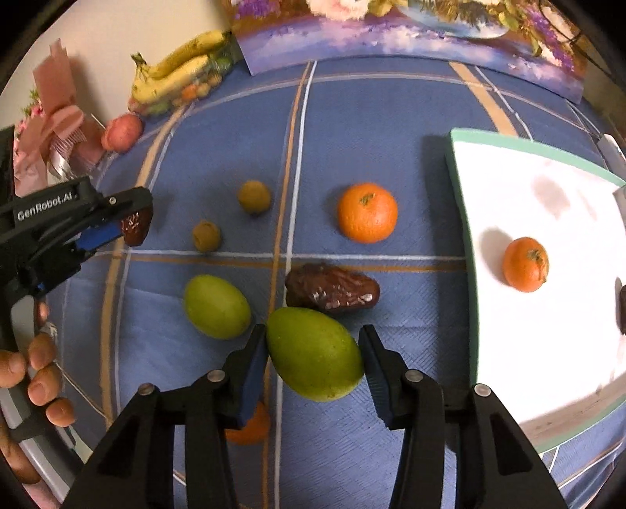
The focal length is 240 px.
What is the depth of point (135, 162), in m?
0.282
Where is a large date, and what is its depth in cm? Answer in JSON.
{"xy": [333, 293], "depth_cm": 13.0}
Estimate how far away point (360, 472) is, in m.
0.116
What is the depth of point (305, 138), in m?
0.196
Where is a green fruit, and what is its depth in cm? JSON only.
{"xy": [315, 358], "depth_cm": 9.5}
